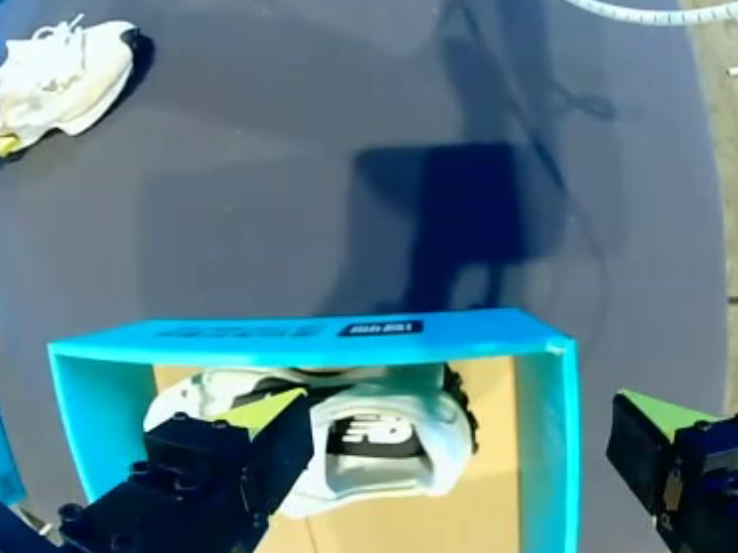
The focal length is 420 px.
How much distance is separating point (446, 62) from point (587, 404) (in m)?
0.345

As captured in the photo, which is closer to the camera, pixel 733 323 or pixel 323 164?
pixel 323 164

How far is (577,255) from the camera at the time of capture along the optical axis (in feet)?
1.098

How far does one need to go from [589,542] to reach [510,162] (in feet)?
1.328

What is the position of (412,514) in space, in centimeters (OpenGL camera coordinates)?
(3.0, -23.0, -36.0)

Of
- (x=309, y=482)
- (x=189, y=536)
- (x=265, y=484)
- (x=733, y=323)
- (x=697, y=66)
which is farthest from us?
(x=733, y=323)

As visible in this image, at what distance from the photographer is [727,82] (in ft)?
3.113

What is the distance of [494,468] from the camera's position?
1.145ft

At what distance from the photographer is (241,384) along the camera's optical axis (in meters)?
0.322

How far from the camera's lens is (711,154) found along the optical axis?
309 millimetres

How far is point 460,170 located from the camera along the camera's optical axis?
1.136 ft

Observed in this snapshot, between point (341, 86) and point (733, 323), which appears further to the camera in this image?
point (733, 323)

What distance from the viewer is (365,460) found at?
310 mm

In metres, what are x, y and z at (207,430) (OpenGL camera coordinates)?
(-0.037, -0.034, -0.084)

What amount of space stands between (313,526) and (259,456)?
1.191ft

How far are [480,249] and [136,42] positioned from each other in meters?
0.430

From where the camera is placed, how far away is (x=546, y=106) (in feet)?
1.093
